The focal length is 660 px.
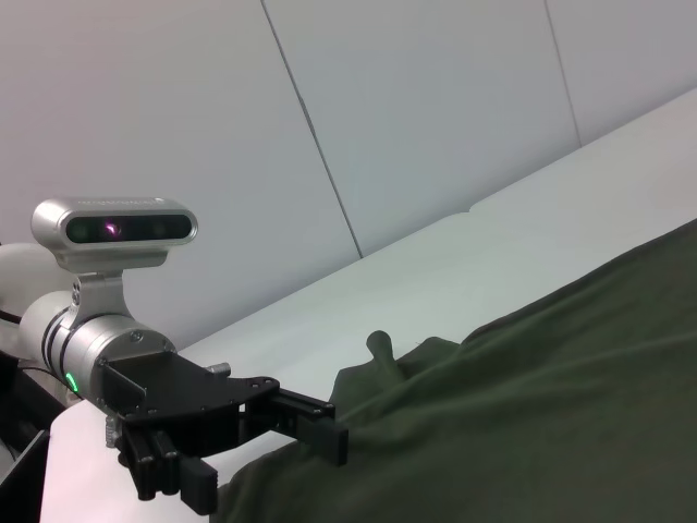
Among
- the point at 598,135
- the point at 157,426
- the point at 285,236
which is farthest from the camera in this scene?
the point at 598,135

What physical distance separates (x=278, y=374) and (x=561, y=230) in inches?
13.86

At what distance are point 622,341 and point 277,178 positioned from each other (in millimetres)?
506

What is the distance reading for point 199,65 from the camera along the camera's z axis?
79.6 centimetres

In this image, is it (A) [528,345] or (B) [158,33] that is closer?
(A) [528,345]

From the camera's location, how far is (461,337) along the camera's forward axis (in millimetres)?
605

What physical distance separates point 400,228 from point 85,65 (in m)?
0.452

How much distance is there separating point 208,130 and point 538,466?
581mm

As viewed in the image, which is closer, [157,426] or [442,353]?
[157,426]

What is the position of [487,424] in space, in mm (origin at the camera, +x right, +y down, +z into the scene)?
(91, 110, 456)

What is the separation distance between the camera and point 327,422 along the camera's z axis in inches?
14.11

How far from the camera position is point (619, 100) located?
3.391 feet

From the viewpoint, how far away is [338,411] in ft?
1.803

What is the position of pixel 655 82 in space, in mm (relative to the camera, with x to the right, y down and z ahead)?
(474, -288, 1051)

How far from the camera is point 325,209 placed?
900 millimetres

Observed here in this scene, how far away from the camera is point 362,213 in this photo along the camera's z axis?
0.921m

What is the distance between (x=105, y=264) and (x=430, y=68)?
61.0 centimetres

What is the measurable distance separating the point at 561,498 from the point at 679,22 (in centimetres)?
92.0

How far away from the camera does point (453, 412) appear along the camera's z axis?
1.552 ft

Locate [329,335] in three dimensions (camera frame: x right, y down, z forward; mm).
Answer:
(-27, 77, 717)

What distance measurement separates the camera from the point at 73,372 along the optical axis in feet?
1.359

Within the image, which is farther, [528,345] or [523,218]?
[523,218]

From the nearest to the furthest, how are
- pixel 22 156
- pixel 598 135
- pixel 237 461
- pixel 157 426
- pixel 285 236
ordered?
1. pixel 157 426
2. pixel 237 461
3. pixel 22 156
4. pixel 285 236
5. pixel 598 135
